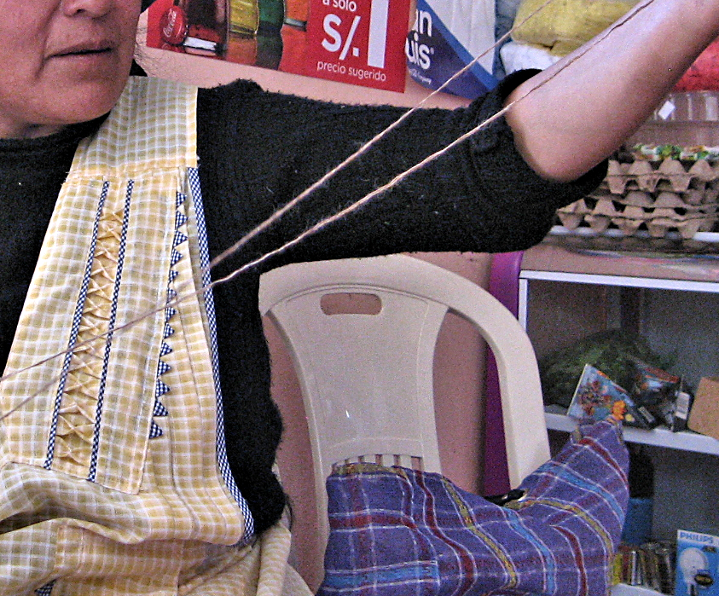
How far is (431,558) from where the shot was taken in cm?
106

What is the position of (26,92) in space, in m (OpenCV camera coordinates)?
(-0.29, -0.18, 0.91)

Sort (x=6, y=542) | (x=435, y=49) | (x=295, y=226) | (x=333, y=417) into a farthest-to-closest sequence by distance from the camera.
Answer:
(x=435, y=49), (x=333, y=417), (x=295, y=226), (x=6, y=542)

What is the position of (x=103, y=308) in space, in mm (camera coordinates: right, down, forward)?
(-212, 9, 867)

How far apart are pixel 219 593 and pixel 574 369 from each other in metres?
1.08

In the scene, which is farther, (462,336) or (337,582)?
(462,336)

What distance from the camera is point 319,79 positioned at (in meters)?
1.59

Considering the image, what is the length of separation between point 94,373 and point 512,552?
483mm

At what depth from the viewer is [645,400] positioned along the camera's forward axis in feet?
5.84

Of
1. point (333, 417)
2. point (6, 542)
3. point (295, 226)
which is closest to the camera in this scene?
point (6, 542)

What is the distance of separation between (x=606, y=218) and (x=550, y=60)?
30 cm

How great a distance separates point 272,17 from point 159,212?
683 millimetres

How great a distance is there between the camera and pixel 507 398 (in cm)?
140

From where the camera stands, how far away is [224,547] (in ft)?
2.98

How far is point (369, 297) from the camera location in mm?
1635

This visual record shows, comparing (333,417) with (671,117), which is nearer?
(333,417)

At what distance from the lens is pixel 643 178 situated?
1704 millimetres

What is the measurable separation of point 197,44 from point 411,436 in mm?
603

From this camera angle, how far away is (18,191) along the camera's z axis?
93 cm

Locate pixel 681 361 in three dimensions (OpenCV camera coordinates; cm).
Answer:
(51, 10, 177)

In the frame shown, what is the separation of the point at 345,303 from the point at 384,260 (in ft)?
0.66

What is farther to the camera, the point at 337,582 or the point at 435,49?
the point at 435,49

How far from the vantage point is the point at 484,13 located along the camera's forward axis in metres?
1.83
